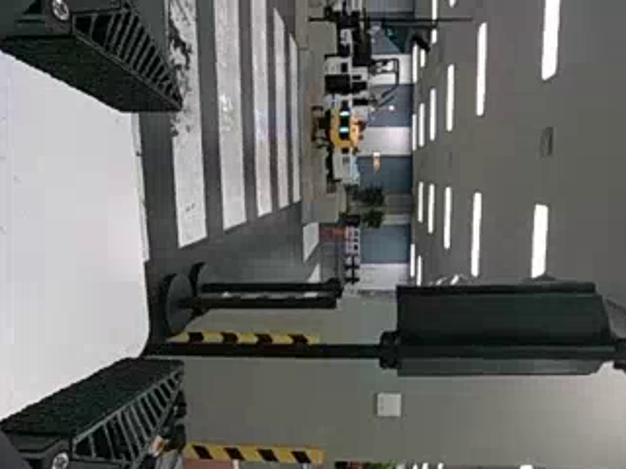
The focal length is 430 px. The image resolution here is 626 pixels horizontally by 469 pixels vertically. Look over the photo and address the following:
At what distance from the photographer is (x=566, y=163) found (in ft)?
11.113

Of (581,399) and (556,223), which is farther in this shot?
(556,223)

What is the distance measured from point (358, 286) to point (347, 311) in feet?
37.497

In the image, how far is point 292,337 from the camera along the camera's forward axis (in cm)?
228.1

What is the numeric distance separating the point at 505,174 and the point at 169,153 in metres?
4.006

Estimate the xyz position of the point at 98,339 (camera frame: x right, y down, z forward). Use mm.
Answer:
(-254, 125, 521)

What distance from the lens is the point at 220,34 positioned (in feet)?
9.988

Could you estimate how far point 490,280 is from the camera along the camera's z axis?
5499 mm

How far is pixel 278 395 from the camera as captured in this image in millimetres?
2312

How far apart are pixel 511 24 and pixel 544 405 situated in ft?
14.340

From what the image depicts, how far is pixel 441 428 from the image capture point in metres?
2.208

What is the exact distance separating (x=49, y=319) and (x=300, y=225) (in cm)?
602.5

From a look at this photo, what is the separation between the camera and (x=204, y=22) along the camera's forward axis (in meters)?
2.751

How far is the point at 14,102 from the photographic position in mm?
403

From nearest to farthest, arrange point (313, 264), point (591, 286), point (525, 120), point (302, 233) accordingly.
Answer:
point (591, 286), point (525, 120), point (302, 233), point (313, 264)

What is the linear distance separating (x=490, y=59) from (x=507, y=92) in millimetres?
968

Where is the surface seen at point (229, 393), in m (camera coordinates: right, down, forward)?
(-0.449, 0.870, 2.346)

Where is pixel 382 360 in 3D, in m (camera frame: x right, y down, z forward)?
(0.233, 0.422, 1.406)

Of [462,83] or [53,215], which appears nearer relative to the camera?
[53,215]

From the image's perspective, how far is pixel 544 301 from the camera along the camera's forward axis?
4.704 feet

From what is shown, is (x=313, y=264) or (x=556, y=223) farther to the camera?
(x=313, y=264)

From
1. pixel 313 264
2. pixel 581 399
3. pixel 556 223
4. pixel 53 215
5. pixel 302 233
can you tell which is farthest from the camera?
pixel 313 264

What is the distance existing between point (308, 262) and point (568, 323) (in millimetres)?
5935
